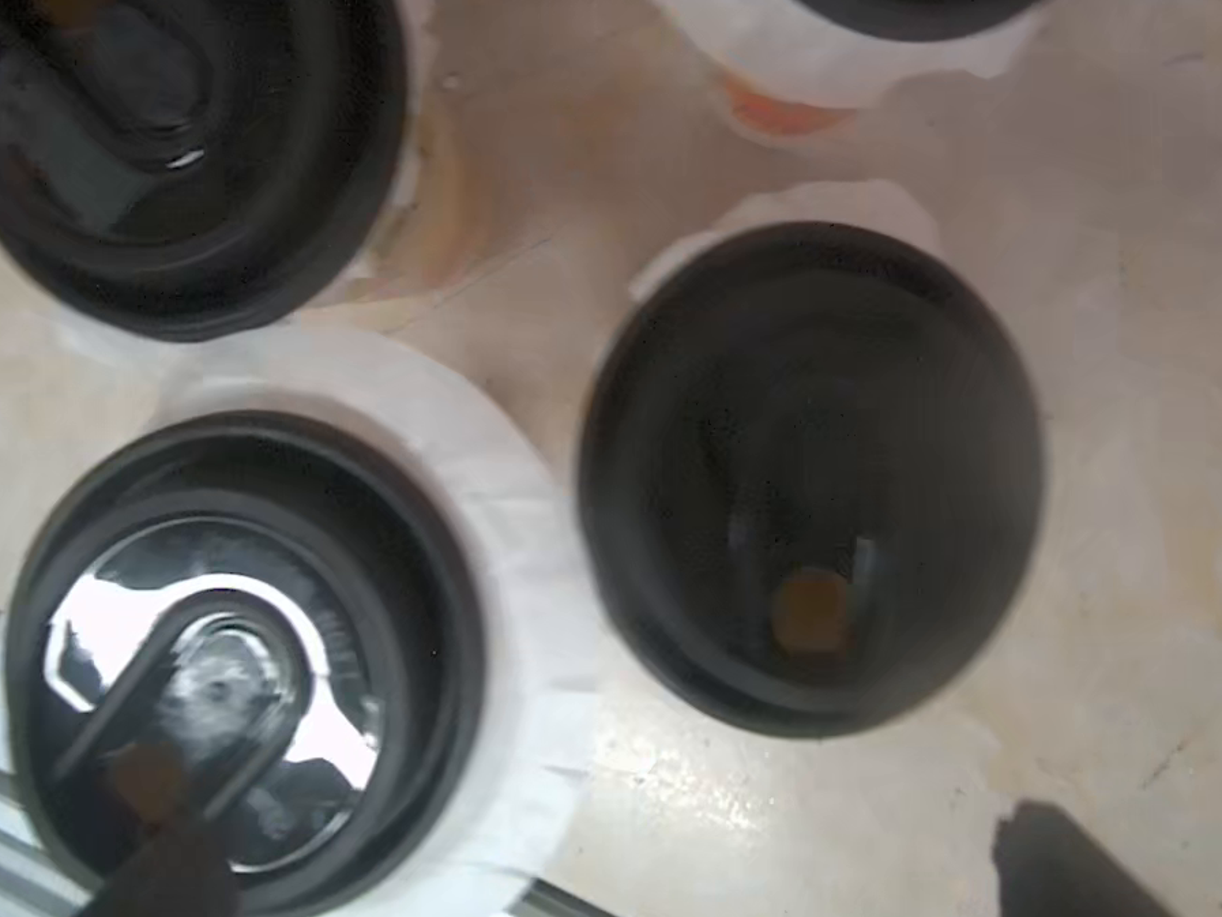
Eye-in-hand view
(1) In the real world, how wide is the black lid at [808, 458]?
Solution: 0.082 metres, roughly.
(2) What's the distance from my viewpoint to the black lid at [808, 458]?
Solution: 0.164 metres or so.
